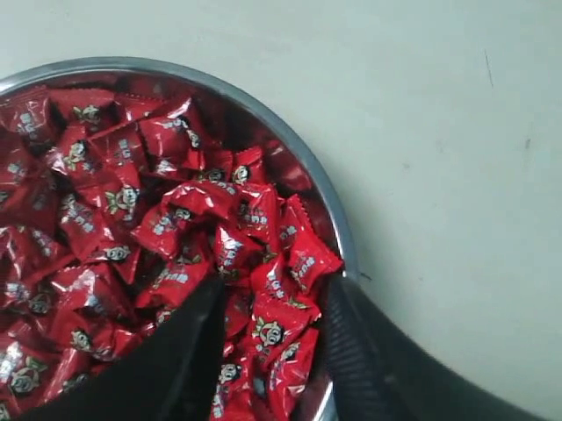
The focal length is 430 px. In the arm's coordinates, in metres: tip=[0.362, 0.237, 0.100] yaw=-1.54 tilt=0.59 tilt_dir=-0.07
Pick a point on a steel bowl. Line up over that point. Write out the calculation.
Steel bowl: pixel (127, 74)
Spot straight below the gripper: (261, 299)
Error right in the image ~ -0.072 m
Error up in the image ~ 0.111 m
Image right, in the arm's axes = (cos(yaw), sin(yaw)) = (cos(-1.54), sin(-1.54)) = (0.031, -1.000)
Image up, in the arm's axes = (-sin(yaw), cos(yaw)) = (1.000, 0.031)
Move = error right * image right + error up * image up = -0.072 * (0.031, -1.000) + 0.111 * (1.000, 0.031) = (0.109, 0.075) m
Goal = tip + move = (0.362, 0.237) + (0.109, 0.075) = (0.471, 0.312) m
Distance to move = sqrt(0.109**2 + 0.075**2) = 0.132 m
Lined up already (within 0.02 m)? 0.132 >= 0.02, so no
